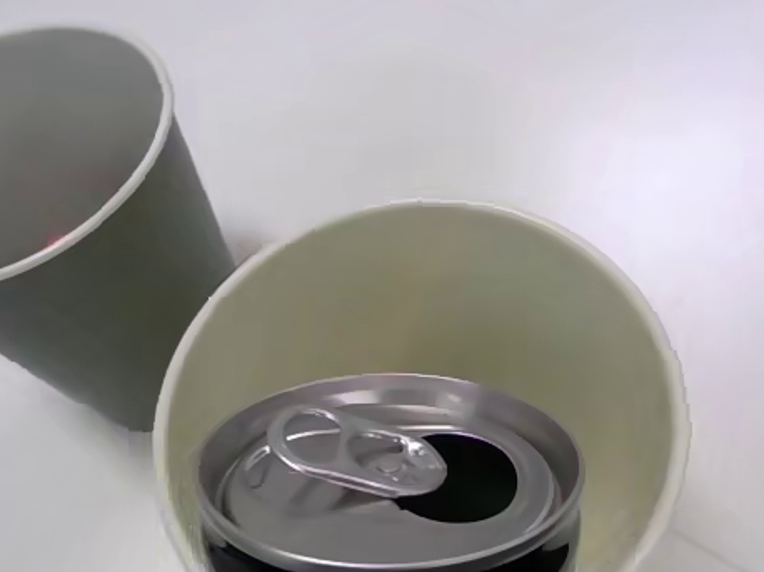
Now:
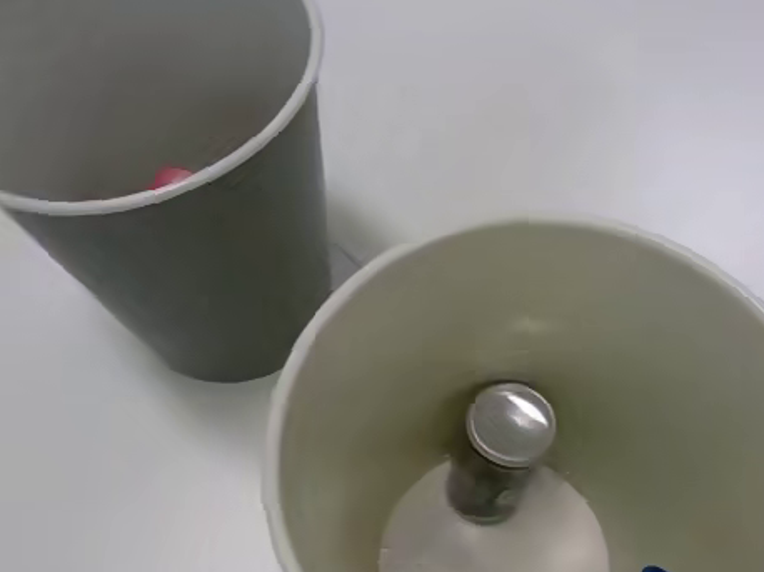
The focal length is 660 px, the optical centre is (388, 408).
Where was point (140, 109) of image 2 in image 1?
[43, 191]
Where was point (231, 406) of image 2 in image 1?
hidden
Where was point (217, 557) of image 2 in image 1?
out of view
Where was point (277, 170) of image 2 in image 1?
[154, 216]
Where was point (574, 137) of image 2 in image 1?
[462, 140]
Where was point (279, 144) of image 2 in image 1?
[147, 191]
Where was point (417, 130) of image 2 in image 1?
[317, 163]
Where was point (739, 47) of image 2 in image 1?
[601, 30]
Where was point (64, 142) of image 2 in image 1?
out of view
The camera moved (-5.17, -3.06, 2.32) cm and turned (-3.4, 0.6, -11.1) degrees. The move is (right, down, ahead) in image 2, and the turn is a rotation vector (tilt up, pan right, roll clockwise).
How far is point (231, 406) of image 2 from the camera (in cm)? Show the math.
Match in image 1: hidden, so can't triangulate
Depth by eye ≈ 50.1 cm
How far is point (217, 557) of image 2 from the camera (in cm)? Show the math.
Match in image 1: out of view, so can't triangulate
Depth by eye ≈ 45.2 cm
